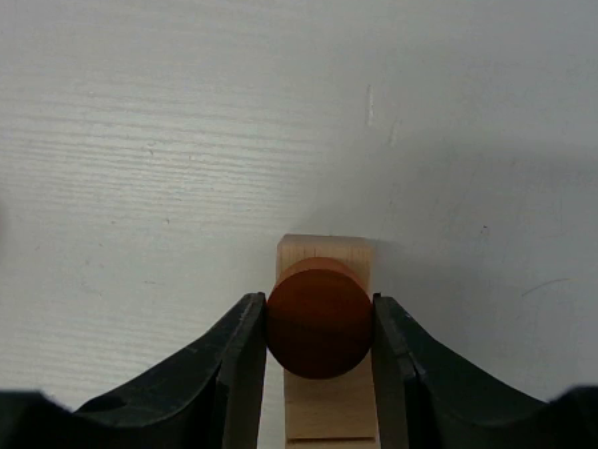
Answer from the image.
Between the tan wood block tower seen at column 330, row 436 and the surface at column 269, row 387, how far is it?
3.7cm

Estimate how far from the lens the tan wood block tower seen at column 330, row 436 is.
16.5cm

the depth at the surface at column 180, row 1?
18.6cm

does the camera sit more than 10cm from the surface at column 562, row 261
(yes/no)
yes

What's the camera depth reading for the surface at column 253, row 196?
19.0cm

